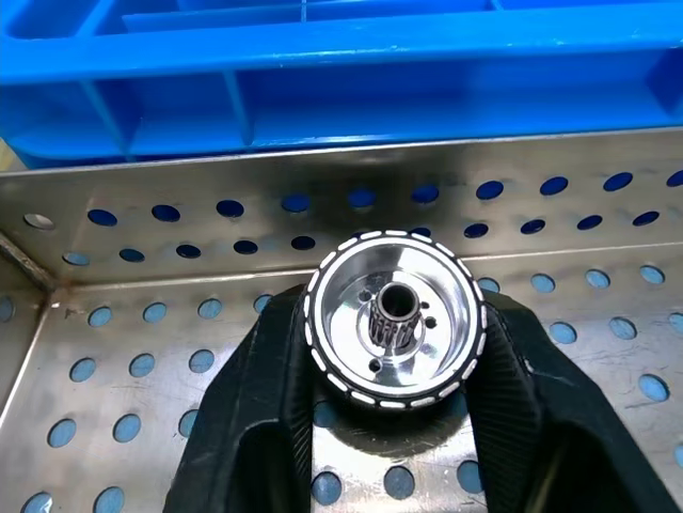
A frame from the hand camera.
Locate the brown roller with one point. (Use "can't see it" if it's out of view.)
can't see it
